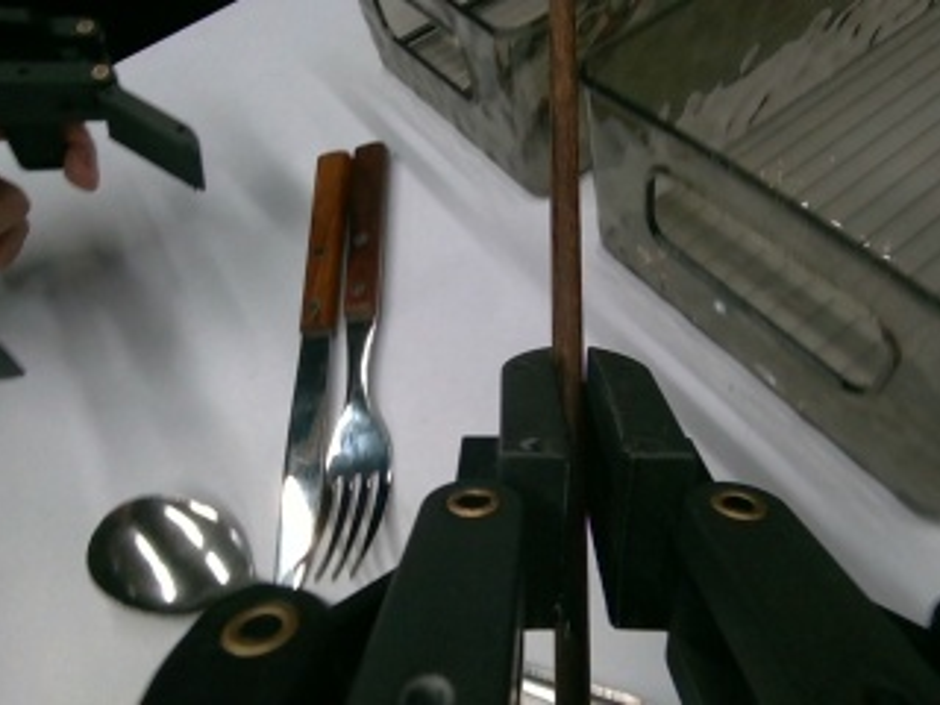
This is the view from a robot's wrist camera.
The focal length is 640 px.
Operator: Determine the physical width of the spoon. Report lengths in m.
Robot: The real-world width of the spoon is close to 0.048 m.
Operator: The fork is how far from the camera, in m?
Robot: The fork appears at a camera distance of 0.221 m.
